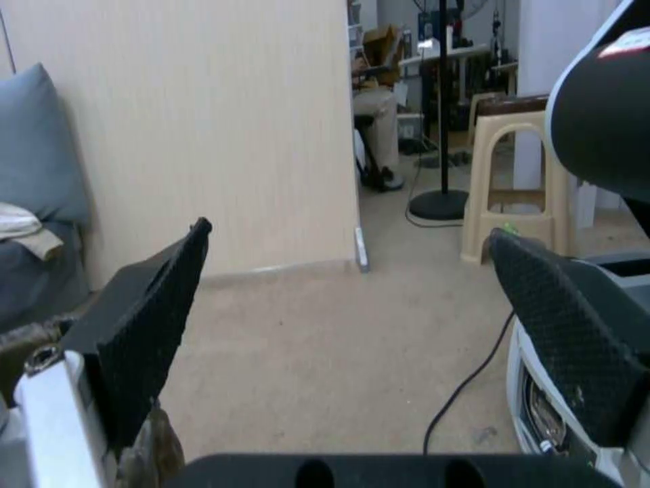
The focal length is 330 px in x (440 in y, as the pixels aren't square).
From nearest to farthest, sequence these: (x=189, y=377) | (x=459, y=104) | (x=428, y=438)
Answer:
(x=428, y=438) → (x=189, y=377) → (x=459, y=104)

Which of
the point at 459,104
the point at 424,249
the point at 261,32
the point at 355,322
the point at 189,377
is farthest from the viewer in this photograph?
the point at 459,104

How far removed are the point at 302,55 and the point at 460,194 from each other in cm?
105.9

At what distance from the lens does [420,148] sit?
127.58 inches

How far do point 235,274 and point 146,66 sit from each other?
0.679 m

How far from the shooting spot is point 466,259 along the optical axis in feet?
4.136

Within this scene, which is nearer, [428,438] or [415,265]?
[428,438]

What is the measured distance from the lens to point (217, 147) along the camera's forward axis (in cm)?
127.7

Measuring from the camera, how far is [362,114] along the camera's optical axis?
2015 mm

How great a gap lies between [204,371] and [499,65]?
4.720 meters

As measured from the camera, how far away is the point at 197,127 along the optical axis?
49.64 inches

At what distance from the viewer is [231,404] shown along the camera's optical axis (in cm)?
78.0

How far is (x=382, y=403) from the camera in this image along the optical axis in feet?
2.369

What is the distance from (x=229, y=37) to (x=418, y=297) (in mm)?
962

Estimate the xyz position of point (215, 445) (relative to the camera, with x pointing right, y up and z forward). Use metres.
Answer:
(-0.235, -0.320, 0.689)

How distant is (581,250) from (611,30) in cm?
102.1

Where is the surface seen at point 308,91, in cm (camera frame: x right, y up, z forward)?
(-7.0, 43.2, 124.5)

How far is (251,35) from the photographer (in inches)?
47.12

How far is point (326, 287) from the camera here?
1212mm

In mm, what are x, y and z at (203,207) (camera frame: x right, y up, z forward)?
(-500, 108, 1332)

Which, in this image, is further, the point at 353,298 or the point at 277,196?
the point at 277,196

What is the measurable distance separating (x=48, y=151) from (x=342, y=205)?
108.3 cm

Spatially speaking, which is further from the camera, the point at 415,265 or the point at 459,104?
the point at 459,104
